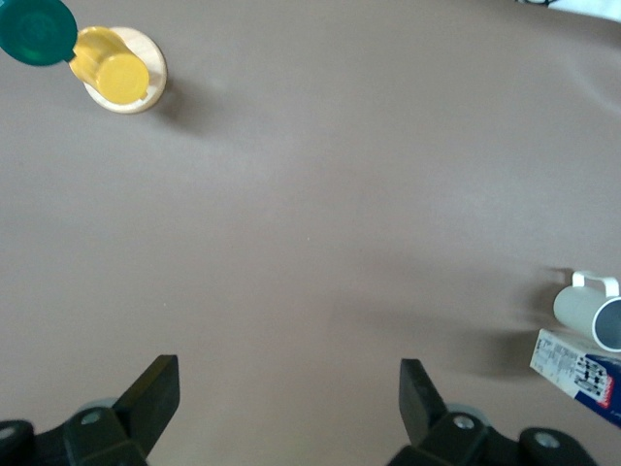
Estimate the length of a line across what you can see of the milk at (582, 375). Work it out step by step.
Real span ≈ 8.1 cm
Edges: (569, 396), (598, 350)
Apparent span = √((598 - 569)² + (396 - 350)²) = 54 px
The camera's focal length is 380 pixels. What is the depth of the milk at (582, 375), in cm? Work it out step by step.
Depth = focal length × real span / apparent span = 380 × 8.1 / 54 = 57.0 cm
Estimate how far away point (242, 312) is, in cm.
64.4
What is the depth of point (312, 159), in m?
0.62
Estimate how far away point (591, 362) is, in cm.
53.6
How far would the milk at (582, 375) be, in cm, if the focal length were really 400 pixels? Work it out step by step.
Depth = focal length × real span / apparent span = 400 × 8.1 / 54 = 60.0 cm
